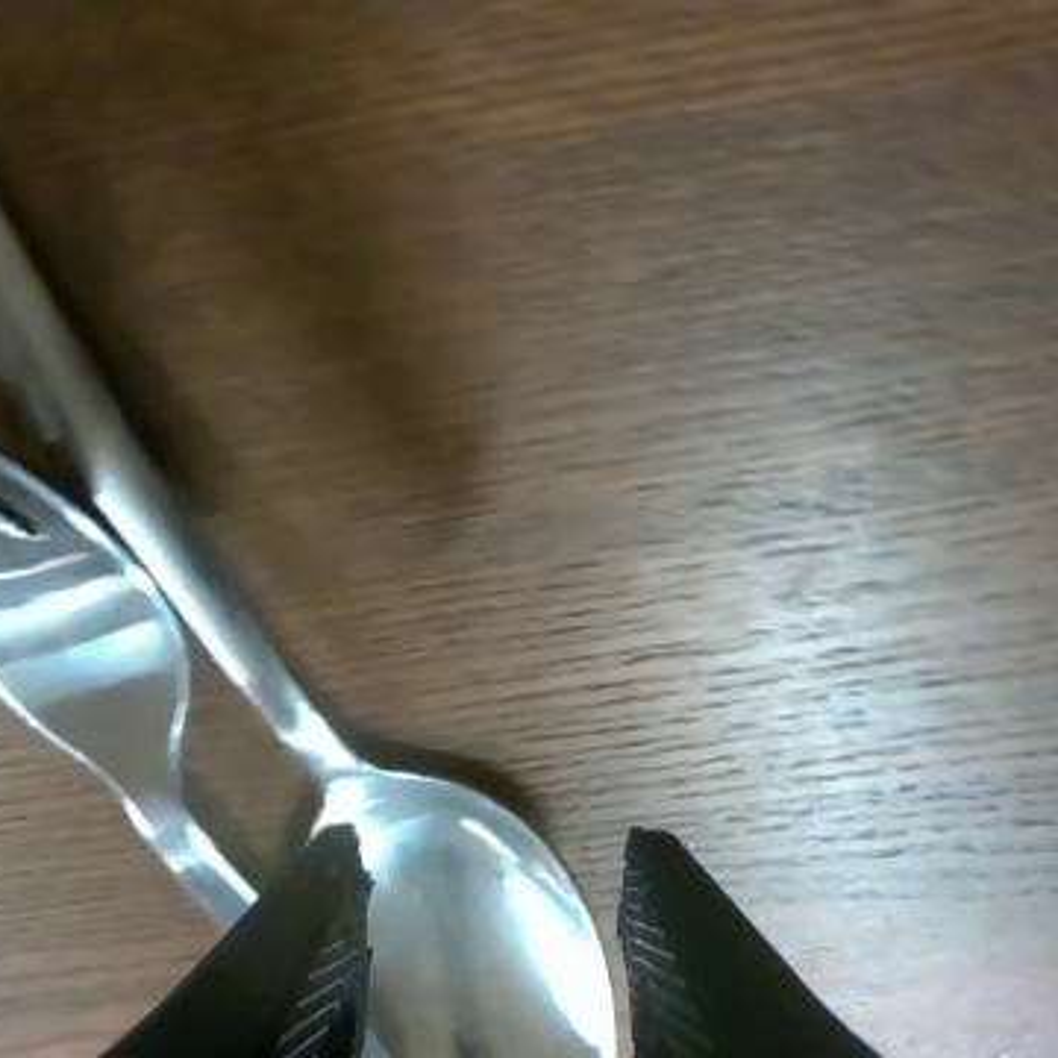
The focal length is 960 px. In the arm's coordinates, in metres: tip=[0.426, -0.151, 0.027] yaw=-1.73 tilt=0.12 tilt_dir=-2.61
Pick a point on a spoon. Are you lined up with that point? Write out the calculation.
Spoon: at (474, 886)
Where the gripper would land: (468, 666)
Gap right in the image ≈ 0.000 m
Gap up in the image ≈ -0.033 m
Image right, in the arm's axes = (cos(yaw), sin(yaw)) = (cos(-1.73), sin(-1.73)) = (-0.159, -0.987)
Image up, in the arm's axes = (-sin(yaw), cos(yaw)) = (0.987, -0.159)
Move = gap right × image right + gap up × image up = 0.000 × (-0.159, -0.987) + (-0.033) × (0.987, -0.159) = (-0.033, 0.005) m
Target = tip + move = (0.426, -0.151) + (-0.033, 0.005) = (0.393, -0.146) m
Distance to move = √((-0.033)² + 0.005²) = 0.033 m
Lined up (within 0.02 m)? 0.033 ≥ 0.02, so no
